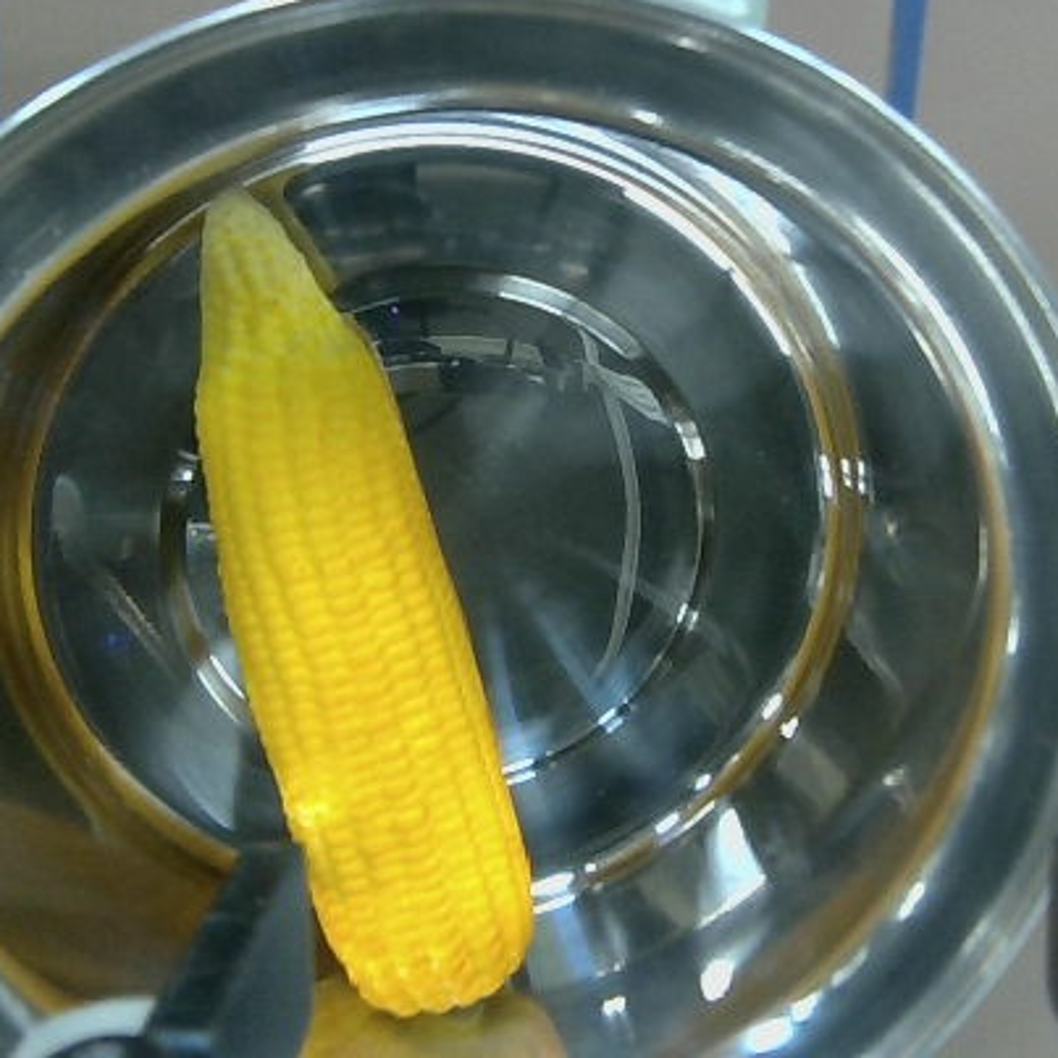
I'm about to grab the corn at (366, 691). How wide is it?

4.4 cm

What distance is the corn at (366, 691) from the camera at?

23.8 cm

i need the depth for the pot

27.9 cm

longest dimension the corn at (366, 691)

17.2 cm

